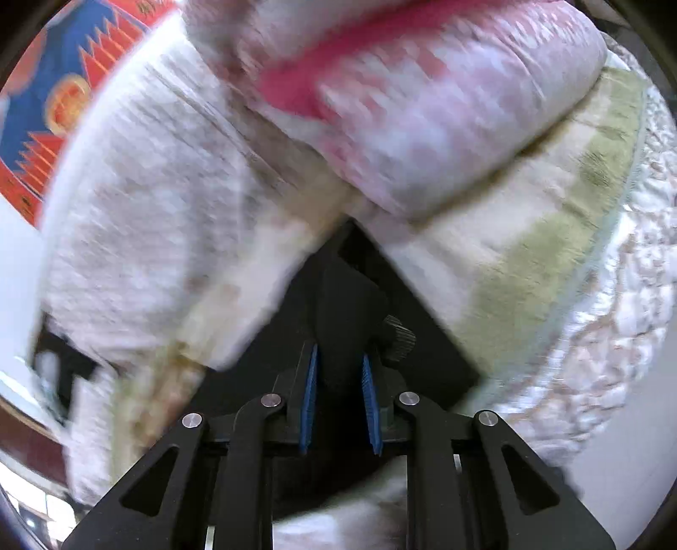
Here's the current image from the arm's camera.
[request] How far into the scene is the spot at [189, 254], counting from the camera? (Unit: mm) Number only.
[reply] 507
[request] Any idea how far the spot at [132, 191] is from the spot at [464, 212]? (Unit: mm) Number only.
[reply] 598
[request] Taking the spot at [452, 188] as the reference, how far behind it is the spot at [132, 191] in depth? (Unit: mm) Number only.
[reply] 201
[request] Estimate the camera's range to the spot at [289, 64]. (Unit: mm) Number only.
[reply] 230
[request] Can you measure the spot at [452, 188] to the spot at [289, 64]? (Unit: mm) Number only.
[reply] 242
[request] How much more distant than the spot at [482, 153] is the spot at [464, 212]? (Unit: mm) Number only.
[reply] 34
